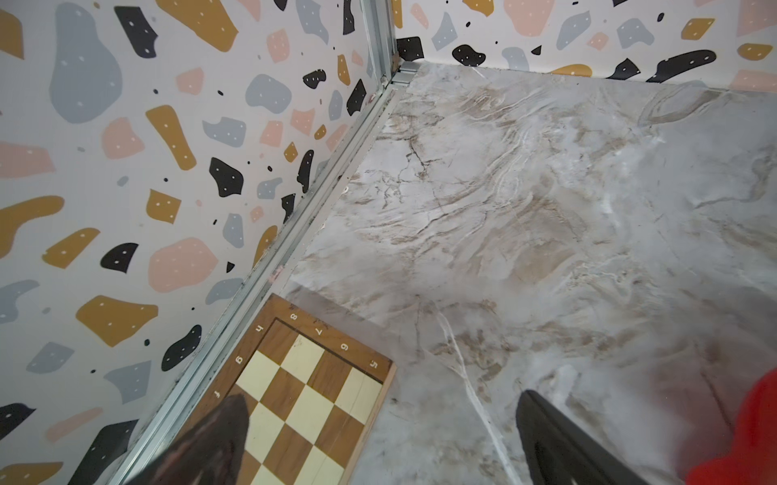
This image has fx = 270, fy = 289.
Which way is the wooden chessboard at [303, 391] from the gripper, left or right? left
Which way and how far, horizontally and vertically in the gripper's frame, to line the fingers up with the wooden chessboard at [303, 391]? left 58 mm, then down 84 mm
